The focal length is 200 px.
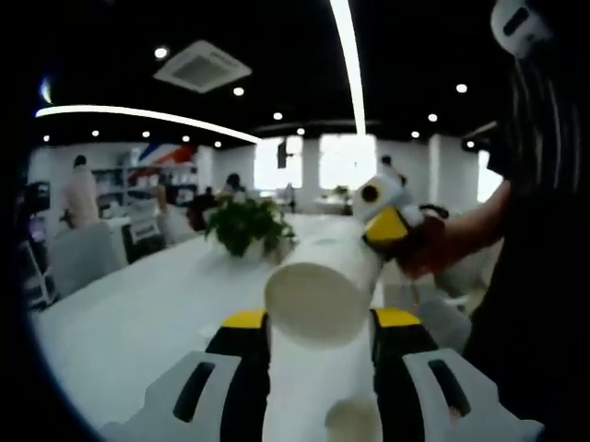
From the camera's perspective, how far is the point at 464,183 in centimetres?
384.7

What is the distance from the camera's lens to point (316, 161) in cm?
523.2

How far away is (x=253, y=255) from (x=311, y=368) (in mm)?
602

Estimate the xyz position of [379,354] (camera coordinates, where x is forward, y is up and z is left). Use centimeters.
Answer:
(6.6, -5.3, -2.7)

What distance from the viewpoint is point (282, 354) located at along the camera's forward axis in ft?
1.199

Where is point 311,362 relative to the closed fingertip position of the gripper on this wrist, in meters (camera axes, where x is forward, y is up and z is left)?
(0.223, -0.240, 0.005)

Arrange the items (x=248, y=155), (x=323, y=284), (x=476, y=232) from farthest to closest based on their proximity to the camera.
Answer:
(x=248, y=155)
(x=476, y=232)
(x=323, y=284)

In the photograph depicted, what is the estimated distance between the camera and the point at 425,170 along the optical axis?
4.555 m

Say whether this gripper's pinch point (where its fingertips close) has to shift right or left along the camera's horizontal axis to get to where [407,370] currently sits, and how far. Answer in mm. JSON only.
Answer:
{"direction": "right", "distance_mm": 33}

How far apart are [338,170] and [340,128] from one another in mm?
1226

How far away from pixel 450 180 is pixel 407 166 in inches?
48.38

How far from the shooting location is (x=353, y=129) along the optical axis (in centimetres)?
485.0

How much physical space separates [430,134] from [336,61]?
3.460 meters

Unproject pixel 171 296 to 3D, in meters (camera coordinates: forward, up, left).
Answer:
(0.523, -0.245, 0.502)

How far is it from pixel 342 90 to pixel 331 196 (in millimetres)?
2235

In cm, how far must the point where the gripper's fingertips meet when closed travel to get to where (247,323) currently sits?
4.8

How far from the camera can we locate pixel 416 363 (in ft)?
0.159

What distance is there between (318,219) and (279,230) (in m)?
1.052

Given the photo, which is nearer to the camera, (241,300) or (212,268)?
(241,300)

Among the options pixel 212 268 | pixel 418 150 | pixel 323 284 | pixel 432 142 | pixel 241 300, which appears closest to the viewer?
pixel 323 284

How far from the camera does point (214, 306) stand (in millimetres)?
517

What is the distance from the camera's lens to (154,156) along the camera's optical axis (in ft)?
11.845

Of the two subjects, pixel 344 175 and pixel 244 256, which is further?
pixel 344 175

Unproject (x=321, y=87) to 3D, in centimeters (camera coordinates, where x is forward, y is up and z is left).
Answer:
(296.5, 254.6, -11.8)

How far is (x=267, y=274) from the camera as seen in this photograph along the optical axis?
2.460 feet

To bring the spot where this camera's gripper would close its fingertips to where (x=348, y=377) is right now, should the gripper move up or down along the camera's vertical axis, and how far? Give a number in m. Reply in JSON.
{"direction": "down", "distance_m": 0.250}

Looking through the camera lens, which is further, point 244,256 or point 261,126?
point 261,126
